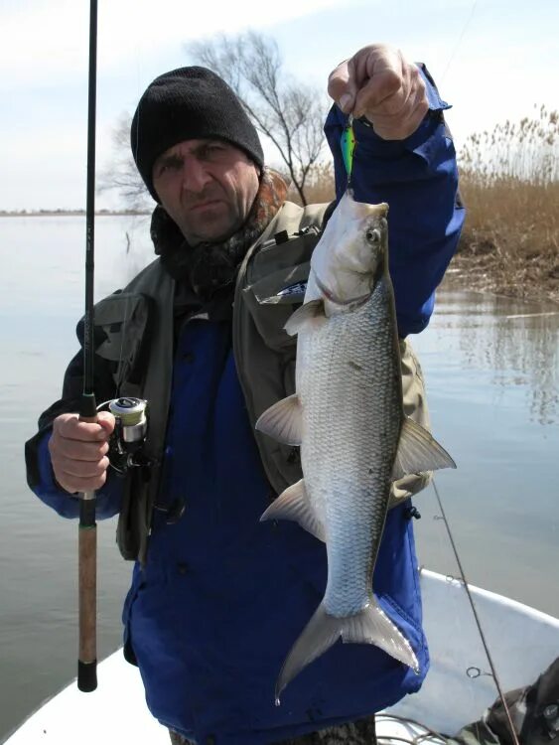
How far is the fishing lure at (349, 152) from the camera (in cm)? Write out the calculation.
Endpoints: (348, 117), (348, 188)
Physical size ≈ 15.9 cm
Size in the image = 188 − 117 = 71 px
Focal length ≈ 830 px
Distance = focal length × physical size / size in the image = 830 × 15.9 / 71 = 185.9 cm
